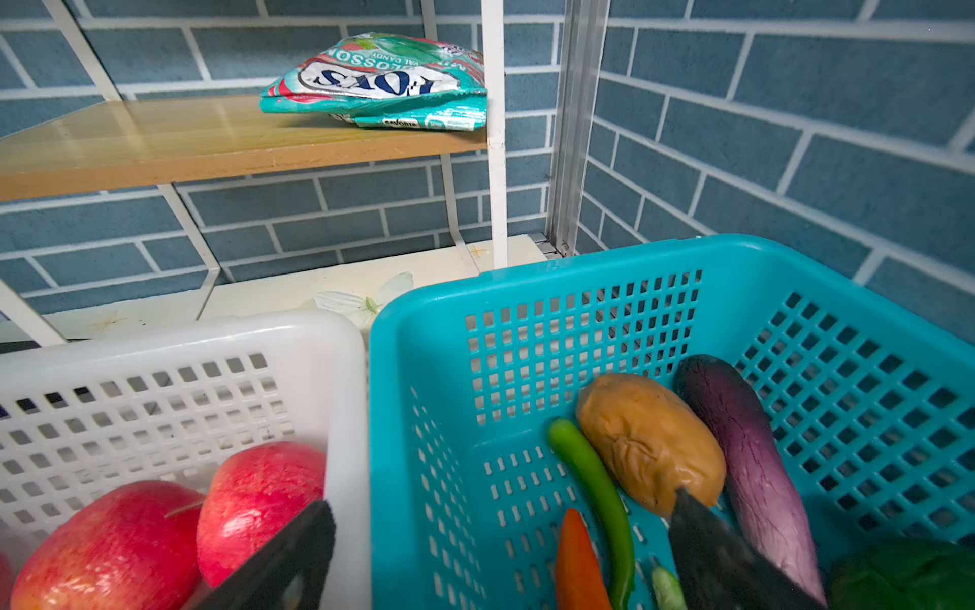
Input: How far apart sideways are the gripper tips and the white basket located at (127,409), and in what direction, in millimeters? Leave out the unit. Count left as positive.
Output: 178
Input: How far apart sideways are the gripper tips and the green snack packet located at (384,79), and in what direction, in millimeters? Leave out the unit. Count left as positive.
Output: 65
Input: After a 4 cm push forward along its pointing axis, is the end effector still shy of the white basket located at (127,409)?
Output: Yes.
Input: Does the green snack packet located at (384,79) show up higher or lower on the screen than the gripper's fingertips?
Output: Higher.
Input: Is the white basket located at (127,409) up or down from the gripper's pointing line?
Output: down
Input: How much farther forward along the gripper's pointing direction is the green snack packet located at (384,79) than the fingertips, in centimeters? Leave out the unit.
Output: 18.7
